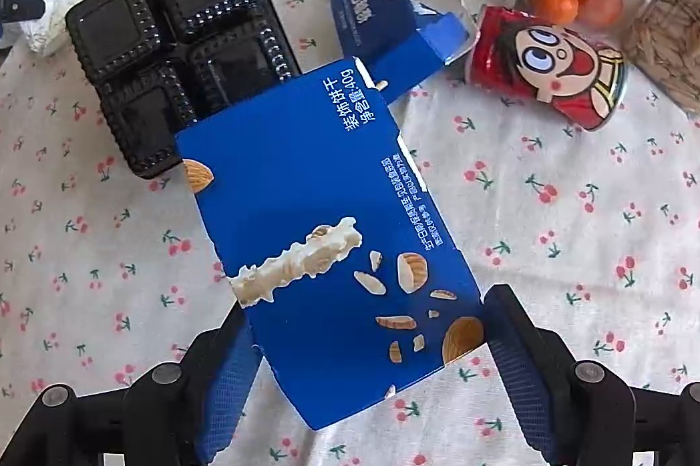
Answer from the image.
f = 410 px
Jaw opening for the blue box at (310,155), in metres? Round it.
About 0.05 metres.
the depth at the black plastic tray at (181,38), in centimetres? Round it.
About 18 centimetres.
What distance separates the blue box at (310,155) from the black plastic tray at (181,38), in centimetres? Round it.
About 13 centimetres.
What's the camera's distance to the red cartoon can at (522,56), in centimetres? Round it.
About 19 centimetres.
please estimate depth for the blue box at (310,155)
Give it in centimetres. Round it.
About 11 centimetres.
